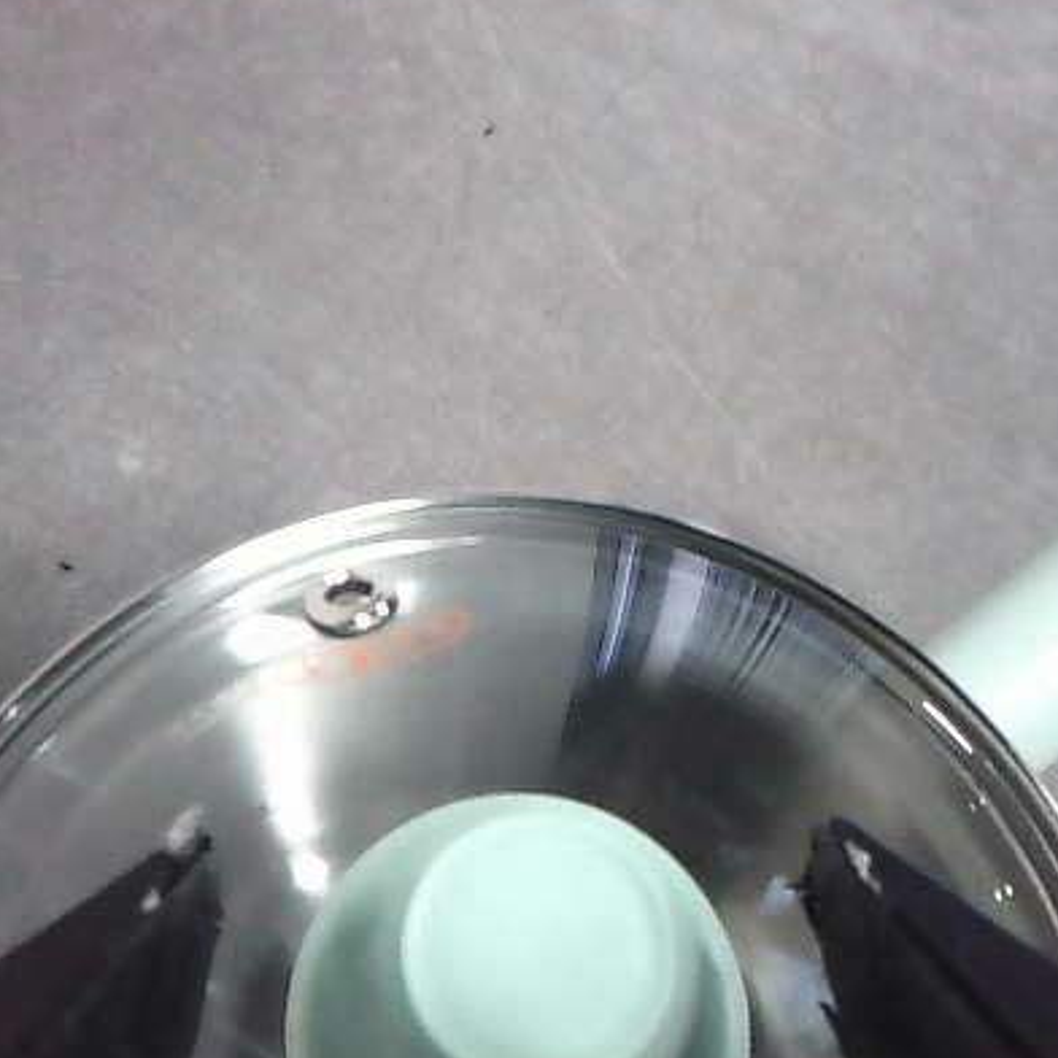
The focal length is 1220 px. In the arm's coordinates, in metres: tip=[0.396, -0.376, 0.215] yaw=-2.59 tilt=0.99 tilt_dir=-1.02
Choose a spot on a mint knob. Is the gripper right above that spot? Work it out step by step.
Mint knob: at (519, 1008)
Spot straight below the gripper: (526, 865)
Offset right in the image ≈ -0.001 m
Offset up in the image ≈ -0.015 m
Image right, in the arm's axes = (cos(yaw), sin(yaw)) = (cos(-2.59), sin(-2.59)) = (-0.852, -0.524)
Image up, in the arm's axes = (-sin(yaw), cos(yaw)) = (0.524, -0.852)
Move = offset right × image right + offset up × image up = -0.001 × (-0.852, -0.524) + (-0.015) × (0.524, -0.852) = (-0.007, 0.013) m
Target = tip + move = (0.396, -0.376) + (-0.007, 0.013) = (0.389, -0.363) m
Length of the move = √((-0.007)² + 0.013²) = 0.015 m
Lined up (within 0.02 m)? 0.015 < 0.02, so yes
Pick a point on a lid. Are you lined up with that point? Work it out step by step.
Lid: at (443, 732)
Spot straight below the gripper: (526, 865)
Offset right in the image ≈ -0.012 m
Offset up in the image ≈ 0.041 m
Image right, in the arm's axes = (cos(yaw), sin(yaw)) = (cos(-2.59), sin(-2.59)) = (-0.852, -0.524)
Image up, in the arm's axes = (-sin(yaw), cos(yaw)) = (0.524, -0.852)
Move = offset right × image right + offset up × image up = -0.012 × (-0.852, -0.524) + 0.041 × (0.524, -0.852) = (0.032, -0.029) m
Target = tip + move = (0.396, -0.376) + (0.032, -0.029) = (0.428, -0.405) m
Length of the move = √(0.032² + (-0.029)²) = 0.043 m
Lined up (within 0.02 m)? 0.043 ≥ 0.02, so no
